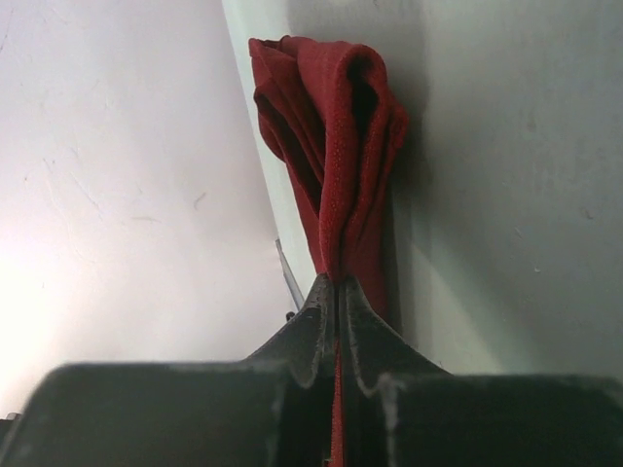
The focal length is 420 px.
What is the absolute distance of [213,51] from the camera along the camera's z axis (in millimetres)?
659

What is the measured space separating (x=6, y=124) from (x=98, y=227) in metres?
0.195

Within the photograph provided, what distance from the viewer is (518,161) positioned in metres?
0.084

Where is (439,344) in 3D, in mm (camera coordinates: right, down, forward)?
(48, 42, 154)

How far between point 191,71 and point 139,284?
1.288ft

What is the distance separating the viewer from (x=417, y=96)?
0.119 m

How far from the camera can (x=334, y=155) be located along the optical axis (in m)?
0.127

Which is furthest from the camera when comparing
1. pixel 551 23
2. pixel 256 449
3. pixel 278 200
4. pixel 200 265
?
pixel 200 265

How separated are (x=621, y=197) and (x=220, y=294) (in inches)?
32.75

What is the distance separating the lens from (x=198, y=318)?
0.861m

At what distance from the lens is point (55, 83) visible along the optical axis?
24.65 inches

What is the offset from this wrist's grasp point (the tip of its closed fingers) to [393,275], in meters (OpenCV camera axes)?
(0.027, 0.002, 0.035)

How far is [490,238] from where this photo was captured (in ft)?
0.334

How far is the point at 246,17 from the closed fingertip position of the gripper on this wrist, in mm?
349

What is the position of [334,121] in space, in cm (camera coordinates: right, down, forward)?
(0.7, -3.3, 12.4)

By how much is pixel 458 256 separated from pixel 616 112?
6.6 cm

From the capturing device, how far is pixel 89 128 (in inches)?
26.10

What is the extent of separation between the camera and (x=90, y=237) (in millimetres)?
735

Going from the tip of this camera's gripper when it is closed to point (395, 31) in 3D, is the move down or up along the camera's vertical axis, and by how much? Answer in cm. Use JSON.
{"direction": "up", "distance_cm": 7.6}

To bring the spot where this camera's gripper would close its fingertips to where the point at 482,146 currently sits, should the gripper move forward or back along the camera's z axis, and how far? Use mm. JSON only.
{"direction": "back", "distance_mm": 55}

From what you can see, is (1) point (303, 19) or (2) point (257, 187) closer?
(1) point (303, 19)

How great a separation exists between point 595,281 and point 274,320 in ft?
2.868

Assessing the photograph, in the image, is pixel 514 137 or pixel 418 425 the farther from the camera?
pixel 514 137

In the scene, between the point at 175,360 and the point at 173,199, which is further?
the point at 175,360

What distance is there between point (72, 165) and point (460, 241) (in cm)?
70.7

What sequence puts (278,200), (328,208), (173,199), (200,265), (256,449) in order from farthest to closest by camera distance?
(200,265) → (173,199) → (278,200) → (328,208) → (256,449)

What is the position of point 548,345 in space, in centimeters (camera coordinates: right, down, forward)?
(5.3, 2.5, 9.0)
